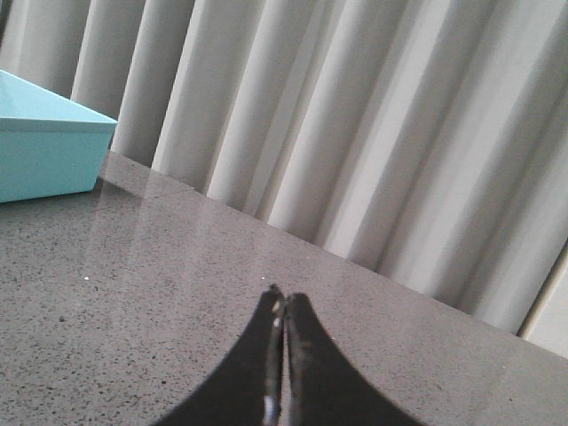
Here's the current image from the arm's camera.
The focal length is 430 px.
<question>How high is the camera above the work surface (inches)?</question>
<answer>9.0 inches</answer>
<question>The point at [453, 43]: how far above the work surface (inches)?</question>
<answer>13.7 inches</answer>
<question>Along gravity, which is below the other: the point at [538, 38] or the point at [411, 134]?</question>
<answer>the point at [411, 134]</answer>
